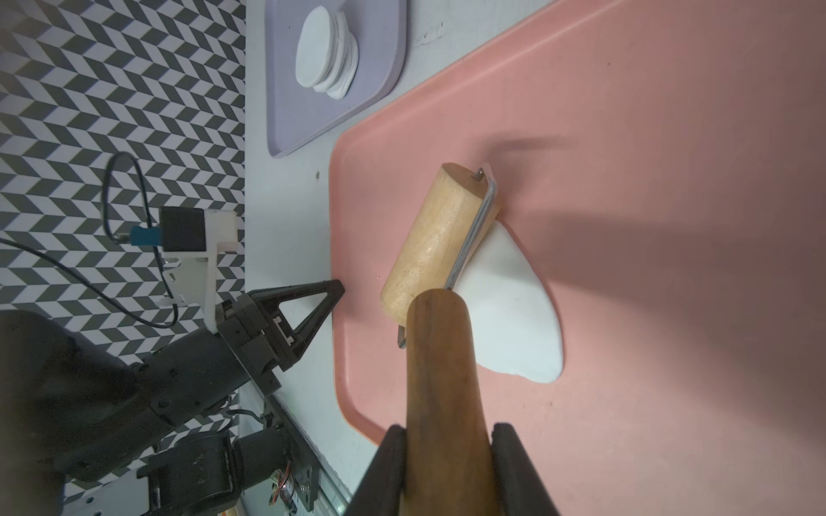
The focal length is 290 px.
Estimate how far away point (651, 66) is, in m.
0.128
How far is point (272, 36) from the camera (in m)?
0.424
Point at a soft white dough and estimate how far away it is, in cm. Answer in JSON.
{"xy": [517, 336], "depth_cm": 17.2}
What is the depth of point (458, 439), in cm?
7.5
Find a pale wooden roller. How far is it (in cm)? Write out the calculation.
Location: (426, 260)
Edge pixels: (396, 322), (469, 169)
Size in pixels = sqrt((469 - 396)^2 + (322 - 169)^2) = 170 px
Actual size: about 10.0 cm
Depth = focal length * actual size / size in pixels = 290 * 10.0 / 170 = 17.1 cm
